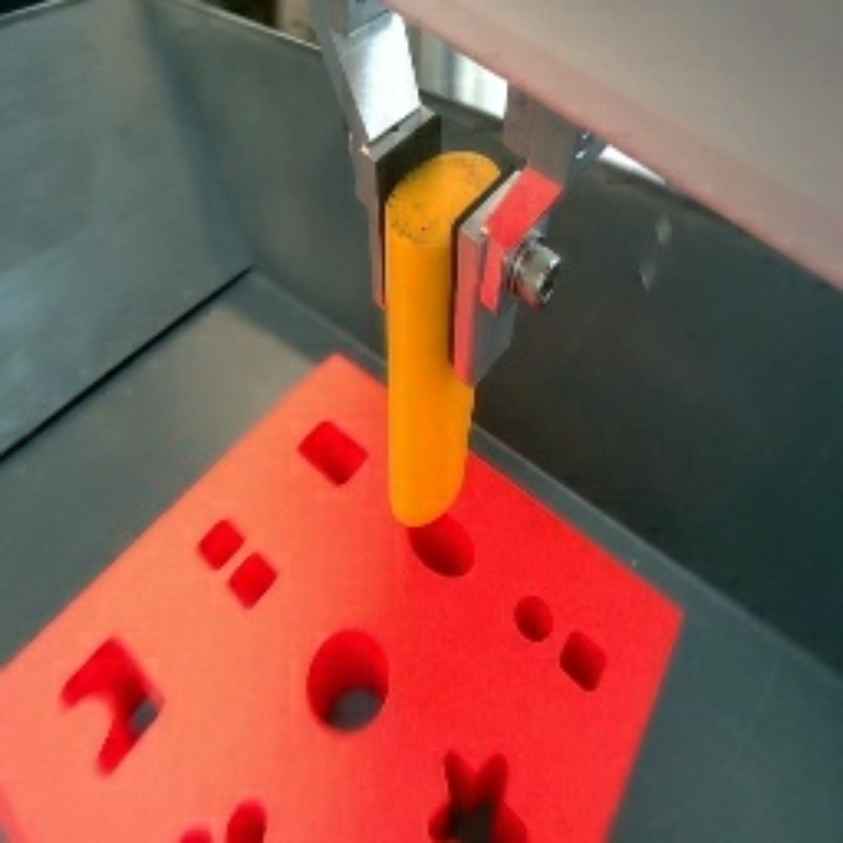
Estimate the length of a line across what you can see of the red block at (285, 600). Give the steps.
True span ~ 28.2 cm
Opposite edges: (77, 600), (666, 600)
Span in the image = 666 - 77 = 589 px
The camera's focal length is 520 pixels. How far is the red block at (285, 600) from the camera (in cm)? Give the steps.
Depth = focal length * true span / span in the image = 520 * 28.2 / 589 = 24.9 cm
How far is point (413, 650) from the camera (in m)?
0.232
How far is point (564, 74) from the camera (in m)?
0.070
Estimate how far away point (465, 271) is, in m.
0.117
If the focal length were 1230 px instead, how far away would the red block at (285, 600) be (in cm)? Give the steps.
Depth = focal length * true span / span in the image = 1230 * 28.2 / 589 = 58.9 cm
